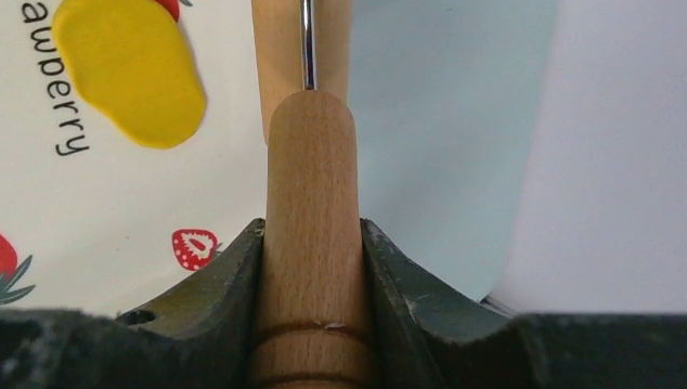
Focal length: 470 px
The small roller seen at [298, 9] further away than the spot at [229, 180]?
No.
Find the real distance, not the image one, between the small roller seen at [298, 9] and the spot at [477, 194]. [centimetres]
~49.5 cm.
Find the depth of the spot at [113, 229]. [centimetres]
~27.4 cm.
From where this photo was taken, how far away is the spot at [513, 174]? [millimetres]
~674 mm.
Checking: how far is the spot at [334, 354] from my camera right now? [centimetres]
~9.6 cm.
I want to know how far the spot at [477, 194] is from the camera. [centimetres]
~61.6 cm.
